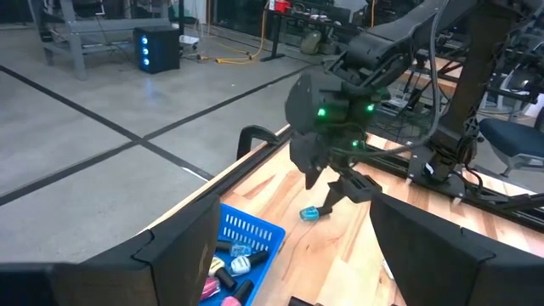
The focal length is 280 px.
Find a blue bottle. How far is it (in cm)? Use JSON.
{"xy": [310, 213], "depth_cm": 50.5}
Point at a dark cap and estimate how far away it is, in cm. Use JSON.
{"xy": [223, 276], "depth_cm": 36.3}
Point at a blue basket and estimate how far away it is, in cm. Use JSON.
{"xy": [242, 228], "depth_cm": 41.7}
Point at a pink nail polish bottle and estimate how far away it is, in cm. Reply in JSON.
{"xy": [242, 289], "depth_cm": 35.2}
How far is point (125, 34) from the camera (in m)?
3.48
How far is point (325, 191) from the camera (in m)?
0.58
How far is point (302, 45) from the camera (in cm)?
529.1
